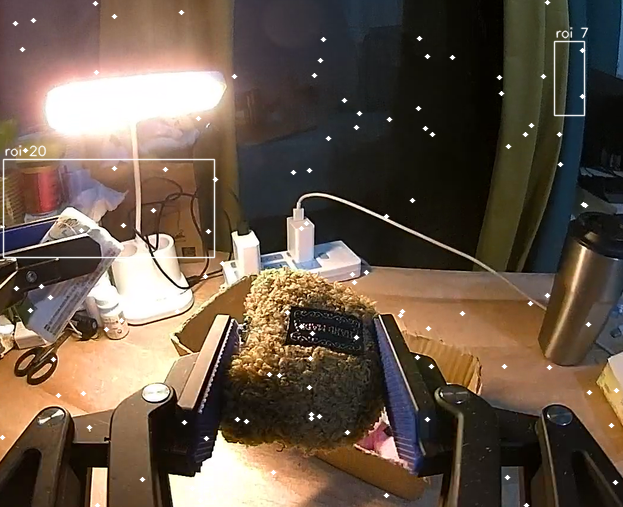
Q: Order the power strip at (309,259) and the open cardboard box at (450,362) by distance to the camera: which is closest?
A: the open cardboard box
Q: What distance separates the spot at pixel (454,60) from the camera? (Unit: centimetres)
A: roughly 79.5 centimeters
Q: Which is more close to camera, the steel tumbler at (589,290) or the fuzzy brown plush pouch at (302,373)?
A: the fuzzy brown plush pouch
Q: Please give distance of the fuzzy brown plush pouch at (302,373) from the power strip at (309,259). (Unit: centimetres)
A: roughly 42.5 centimeters
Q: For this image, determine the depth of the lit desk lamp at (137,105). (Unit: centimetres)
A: roughly 26.1 centimeters
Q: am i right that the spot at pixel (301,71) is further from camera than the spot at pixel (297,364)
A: yes
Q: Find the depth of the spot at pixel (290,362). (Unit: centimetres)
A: roughly 9.8 centimeters
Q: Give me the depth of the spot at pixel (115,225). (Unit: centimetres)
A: roughly 47.1 centimeters
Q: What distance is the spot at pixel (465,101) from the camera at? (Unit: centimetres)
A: roughly 84.1 centimeters
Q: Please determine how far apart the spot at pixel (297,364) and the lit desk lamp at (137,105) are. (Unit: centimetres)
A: roughly 26.3 centimeters
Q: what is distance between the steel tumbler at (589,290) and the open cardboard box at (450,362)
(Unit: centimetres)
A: roughly 16.7 centimeters
